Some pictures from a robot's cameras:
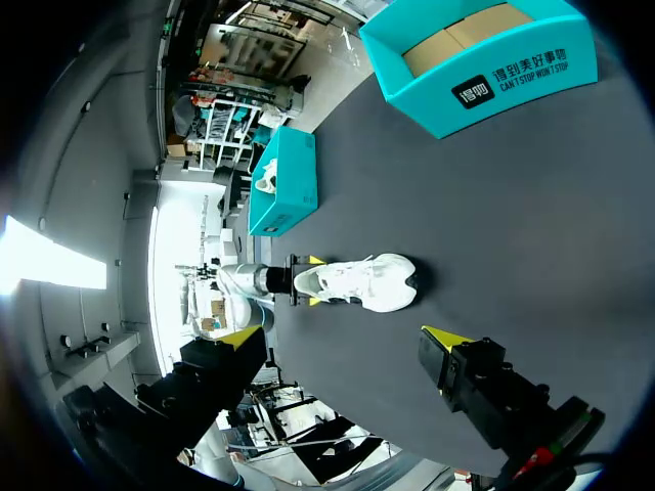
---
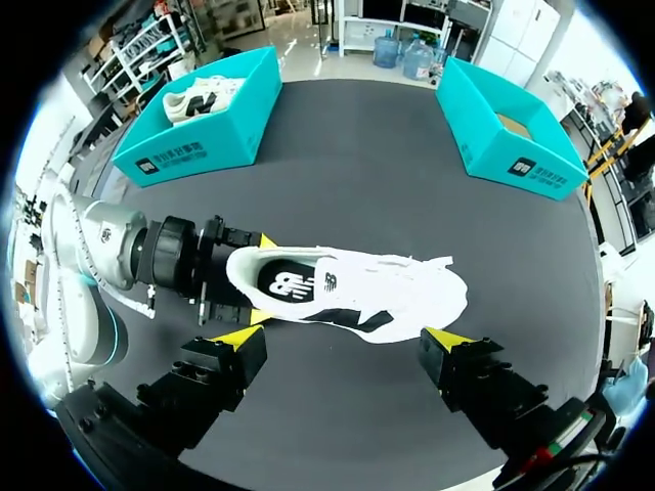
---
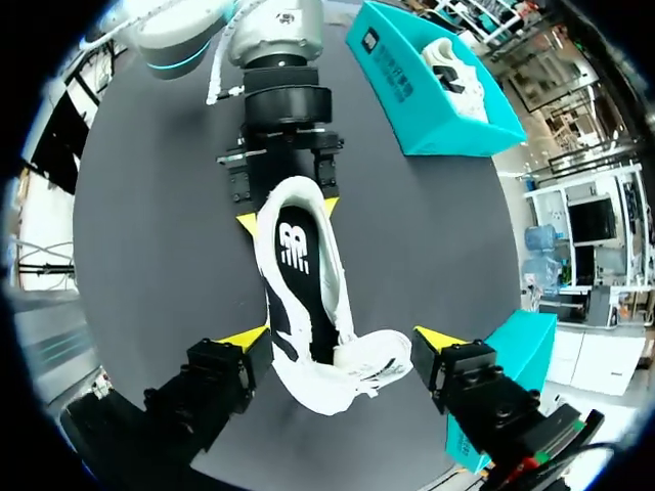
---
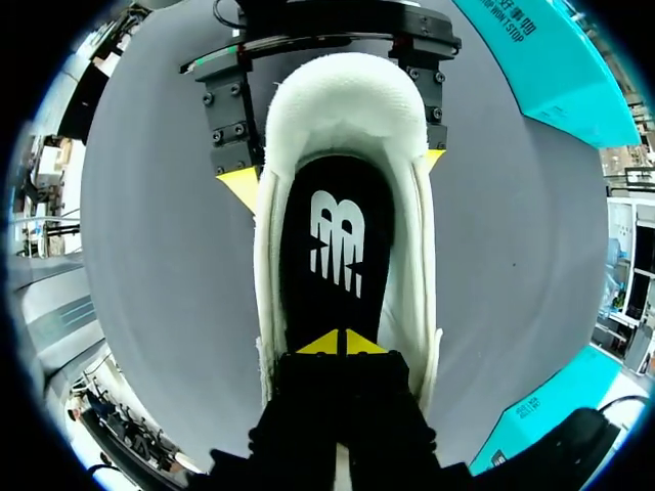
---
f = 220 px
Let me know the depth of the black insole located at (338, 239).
4.4 inches
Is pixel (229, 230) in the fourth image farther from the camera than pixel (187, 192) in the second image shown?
No
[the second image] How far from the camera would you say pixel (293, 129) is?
15.2 inches
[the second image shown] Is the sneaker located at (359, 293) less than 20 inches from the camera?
Yes
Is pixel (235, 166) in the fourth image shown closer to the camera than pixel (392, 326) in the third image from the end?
Yes
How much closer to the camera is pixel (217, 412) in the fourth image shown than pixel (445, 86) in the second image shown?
7.4 inches
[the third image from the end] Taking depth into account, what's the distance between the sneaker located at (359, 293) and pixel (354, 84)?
21.1 inches
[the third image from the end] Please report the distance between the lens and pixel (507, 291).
11.8 inches
